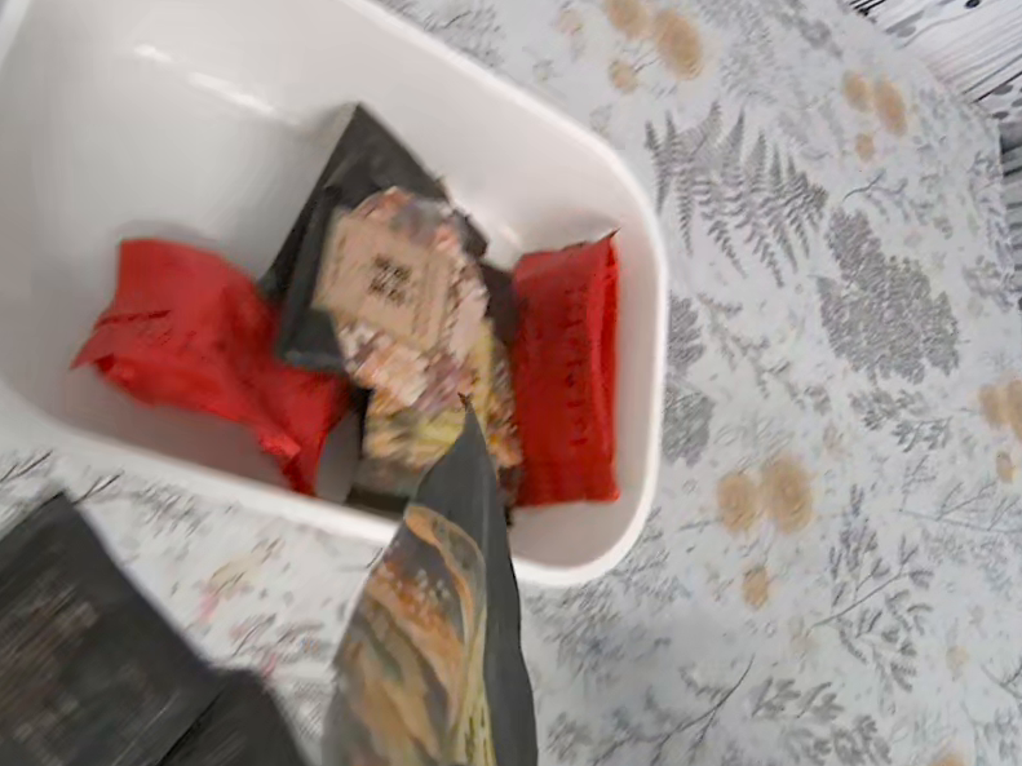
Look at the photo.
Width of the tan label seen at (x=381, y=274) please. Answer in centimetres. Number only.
4.8

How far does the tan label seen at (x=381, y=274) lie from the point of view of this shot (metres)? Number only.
0.305

